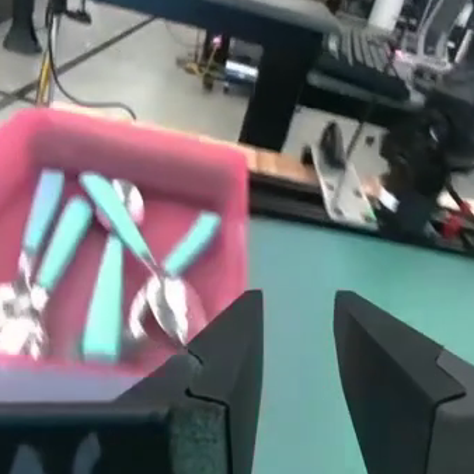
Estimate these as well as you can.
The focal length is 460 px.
Hand frame: the pale-handled spoon located at <10, 333>'s up/down offset from the tool axis? Tell me briefly.
Go 0.08 meters down.
Depth of the pale-handled spoon located at <10, 333> from the viewer? Tell me briefly.
That's 0.24 meters.
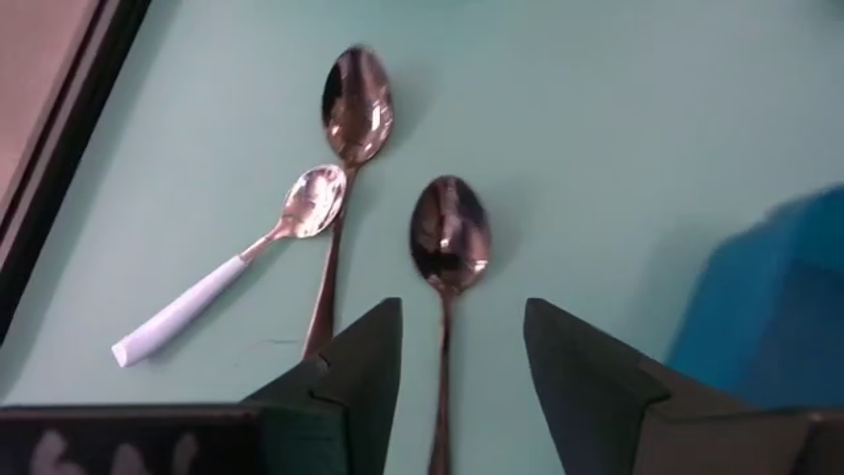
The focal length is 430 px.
Depth of the blue bin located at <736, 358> from the viewer? Tell me briefly.
That's 0.13 meters.
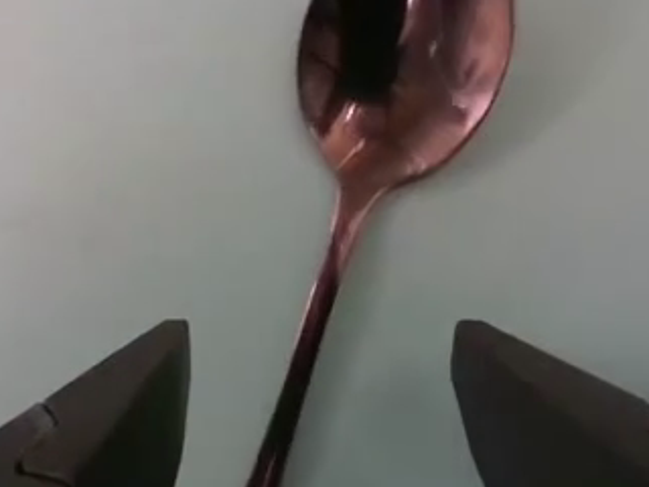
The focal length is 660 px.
Depth of the shiny silver spoon from the viewer? Tell me briefly.
That's 0.12 meters.
